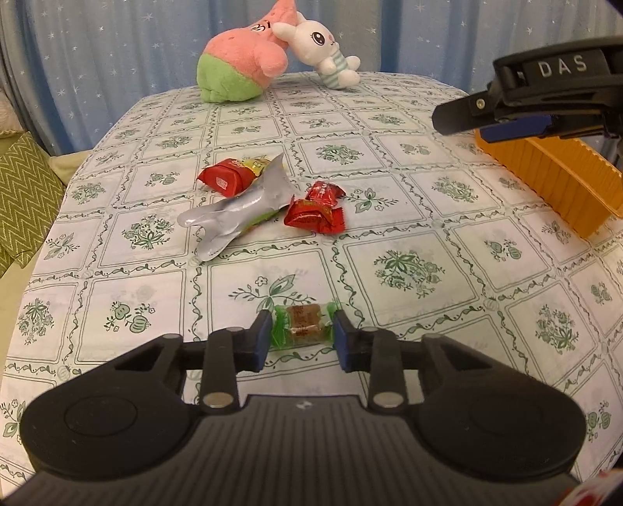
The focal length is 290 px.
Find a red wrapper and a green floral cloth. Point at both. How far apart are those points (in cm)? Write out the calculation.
Red wrapper: at (323, 192), depth ≈ 23.2 cm
Green floral cloth: at (446, 245), depth ≈ 21.3 cm
Difference in the image plane ≈ 10.7 cm
Depth difference = 23.2 − 21.3 = 1.9 cm
Distance = √(difference in the image plane² + depth difference²) = √(10.7² + 1.9²) = 10.9 cm
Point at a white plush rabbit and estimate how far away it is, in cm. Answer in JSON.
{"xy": [312, 43], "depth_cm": 41.0}
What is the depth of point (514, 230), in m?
0.22
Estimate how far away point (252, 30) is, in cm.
41.1
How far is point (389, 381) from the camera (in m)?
0.07
